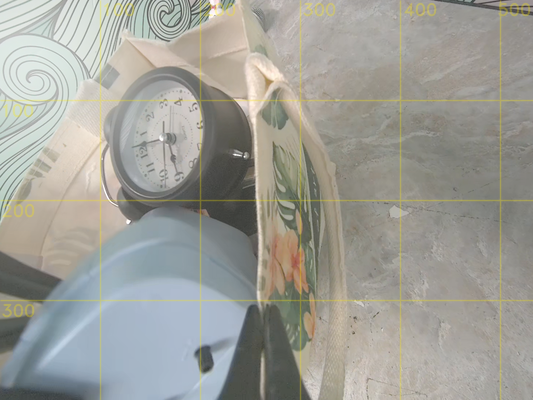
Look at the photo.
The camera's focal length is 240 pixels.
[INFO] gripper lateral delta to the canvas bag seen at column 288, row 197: Right: 15mm.
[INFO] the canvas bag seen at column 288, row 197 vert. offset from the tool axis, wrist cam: Up: 23mm.
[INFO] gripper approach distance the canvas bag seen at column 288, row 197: 48mm.
